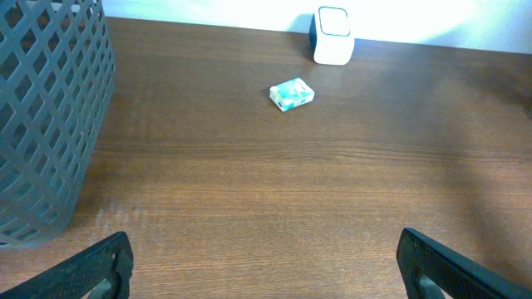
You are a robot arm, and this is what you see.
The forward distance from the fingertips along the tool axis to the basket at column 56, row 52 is 0.222 meters.
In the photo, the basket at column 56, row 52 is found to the left of the gripper.
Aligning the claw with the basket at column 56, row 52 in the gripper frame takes 0.218 meters to the left and 0.041 meters up.
